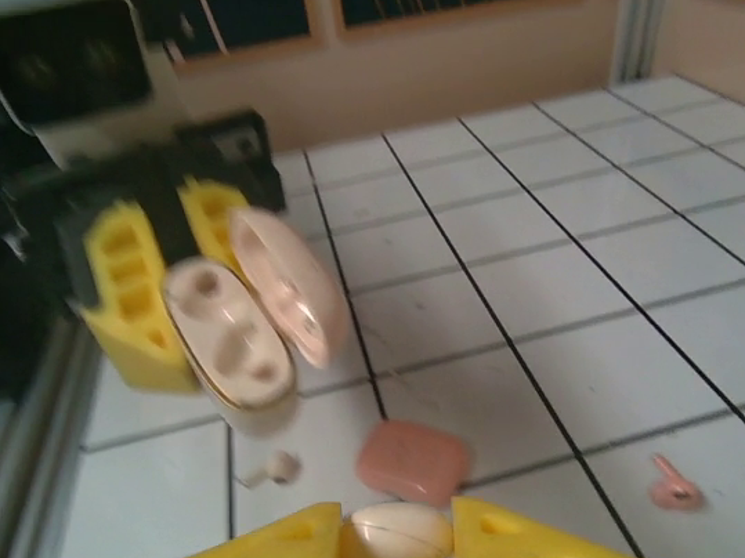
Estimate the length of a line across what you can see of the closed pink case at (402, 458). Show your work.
Physical span ≈ 6.1 cm
Endpoints: (363, 446), (467, 479)
Span in the image = √((467 - 363)² + (479 - 446)²) = 109 px
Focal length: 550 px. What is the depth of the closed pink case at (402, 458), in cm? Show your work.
Depth = focal length · physical span / span in the image = 550 · 6.1 / 109 = 30.8 cm
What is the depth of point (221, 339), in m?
0.146
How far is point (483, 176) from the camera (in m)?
0.574
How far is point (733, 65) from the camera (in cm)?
62.7
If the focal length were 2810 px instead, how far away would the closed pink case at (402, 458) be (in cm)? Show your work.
Depth = focal length · physical span / span in the image = 2810 · 6.1 / 109 = 157.3 cm
